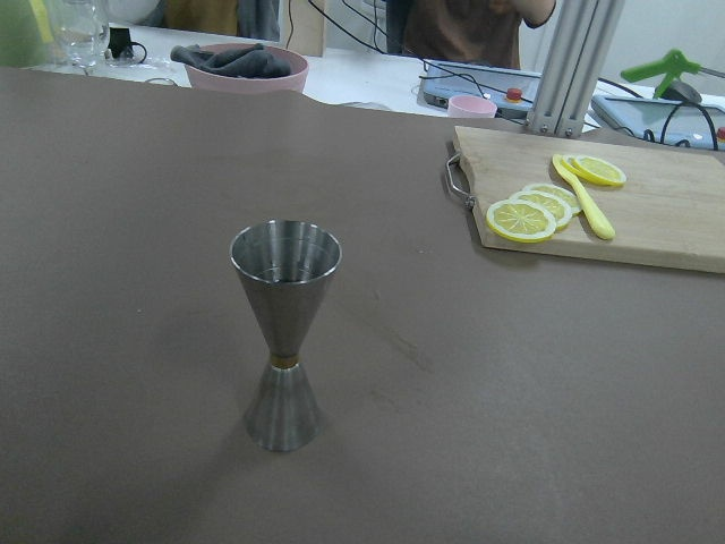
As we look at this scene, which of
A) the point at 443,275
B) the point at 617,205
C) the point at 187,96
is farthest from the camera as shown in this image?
the point at 187,96

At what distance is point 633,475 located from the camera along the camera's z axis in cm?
28.8

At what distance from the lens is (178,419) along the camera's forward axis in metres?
0.286

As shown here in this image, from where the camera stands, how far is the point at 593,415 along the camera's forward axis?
31.9cm

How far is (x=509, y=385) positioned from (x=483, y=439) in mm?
48

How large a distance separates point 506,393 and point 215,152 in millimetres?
384

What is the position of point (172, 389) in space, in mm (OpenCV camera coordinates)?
(-109, 65, 302)

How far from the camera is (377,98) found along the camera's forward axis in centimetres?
105.2

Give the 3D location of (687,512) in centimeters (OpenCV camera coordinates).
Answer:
(16.9, 12.4, 27.3)

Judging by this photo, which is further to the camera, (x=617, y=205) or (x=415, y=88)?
(x=415, y=88)

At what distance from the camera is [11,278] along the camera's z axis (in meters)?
0.361

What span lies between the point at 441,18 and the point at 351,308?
4.548 feet

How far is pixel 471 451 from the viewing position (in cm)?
29.0

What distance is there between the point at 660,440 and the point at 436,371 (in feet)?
0.447

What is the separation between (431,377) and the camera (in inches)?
12.98

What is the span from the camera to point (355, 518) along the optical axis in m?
0.252

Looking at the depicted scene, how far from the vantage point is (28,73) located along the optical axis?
2.201ft

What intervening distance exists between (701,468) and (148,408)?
0.312 metres

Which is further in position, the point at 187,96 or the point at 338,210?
the point at 187,96

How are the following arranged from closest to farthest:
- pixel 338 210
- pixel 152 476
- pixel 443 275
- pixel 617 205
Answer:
1. pixel 152 476
2. pixel 443 275
3. pixel 338 210
4. pixel 617 205

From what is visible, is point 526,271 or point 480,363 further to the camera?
point 526,271

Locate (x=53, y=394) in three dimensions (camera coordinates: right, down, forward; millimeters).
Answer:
(-170, 66, 289)

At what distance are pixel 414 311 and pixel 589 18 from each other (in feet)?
1.463
